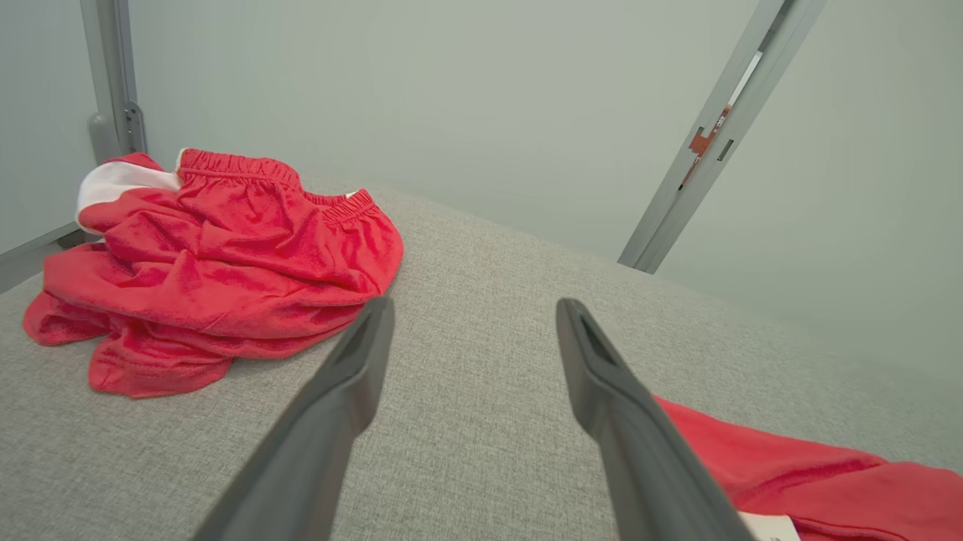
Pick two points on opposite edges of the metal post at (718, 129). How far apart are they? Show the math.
Real span ≈ 8.1 cm
Opposite edges: (697, 117), (741, 142)
Apparent span = sqrt((741 - 697)^2 + (142 - 117)^2) = 51 px
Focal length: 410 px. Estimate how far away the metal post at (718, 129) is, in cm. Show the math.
Distance = focal length * real span / apparent span = 410 * 8.1 / 51 = 65.1 cm
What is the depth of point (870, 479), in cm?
22.3
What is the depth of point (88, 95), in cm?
62.3
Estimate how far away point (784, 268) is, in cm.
70.5
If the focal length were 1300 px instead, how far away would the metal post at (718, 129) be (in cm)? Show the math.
Distance = focal length * real span / apparent span = 1300 * 8.1 / 51 = 206.5 cm
